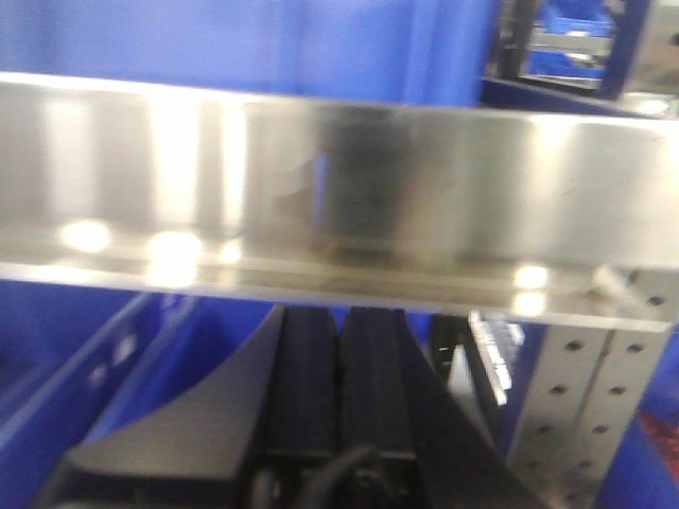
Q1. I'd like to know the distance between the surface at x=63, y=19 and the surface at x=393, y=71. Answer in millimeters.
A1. My estimate is 168mm.

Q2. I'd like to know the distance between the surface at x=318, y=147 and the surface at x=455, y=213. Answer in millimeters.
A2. My estimate is 75mm.

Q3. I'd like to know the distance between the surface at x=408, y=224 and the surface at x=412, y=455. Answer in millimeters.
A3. My estimate is 184mm.

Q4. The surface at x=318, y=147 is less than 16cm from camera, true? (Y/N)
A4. N

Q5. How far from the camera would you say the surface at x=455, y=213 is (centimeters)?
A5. It's 24.7cm away.

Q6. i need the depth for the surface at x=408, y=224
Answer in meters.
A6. The depth is 0.248m.

